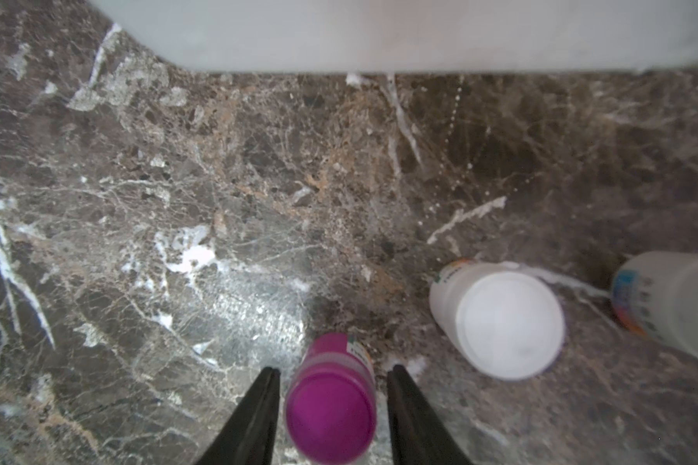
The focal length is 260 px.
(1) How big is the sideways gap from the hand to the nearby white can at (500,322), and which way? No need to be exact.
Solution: Close to 5 centimetres to the right.
